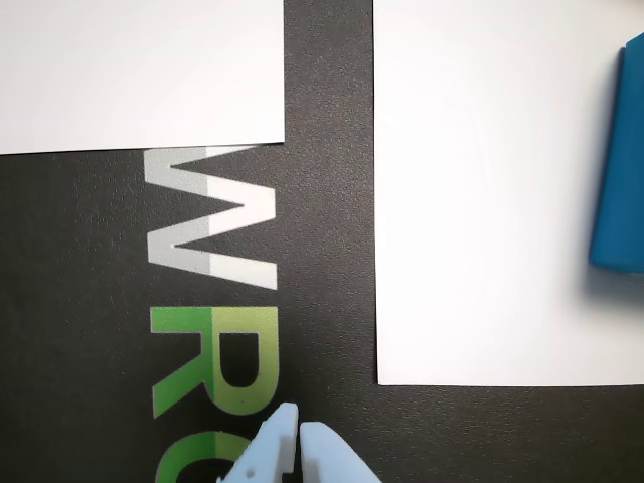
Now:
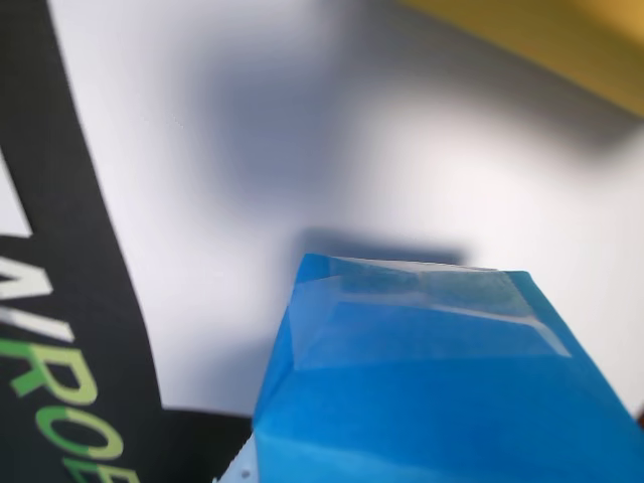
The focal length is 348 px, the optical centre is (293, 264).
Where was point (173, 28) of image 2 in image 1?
out of view
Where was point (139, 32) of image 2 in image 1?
out of view
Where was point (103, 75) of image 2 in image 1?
out of view
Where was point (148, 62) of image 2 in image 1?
out of view
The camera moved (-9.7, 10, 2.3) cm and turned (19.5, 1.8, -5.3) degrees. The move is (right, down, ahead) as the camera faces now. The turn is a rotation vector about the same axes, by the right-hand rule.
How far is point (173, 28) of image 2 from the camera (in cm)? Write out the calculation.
Same point in image 1: out of view, so can't triangulate
Estimated depth ≈ 9.7 cm
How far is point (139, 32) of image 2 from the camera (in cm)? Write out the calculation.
Same point in image 1: out of view, so can't triangulate
Estimated depth ≈ 9.8 cm
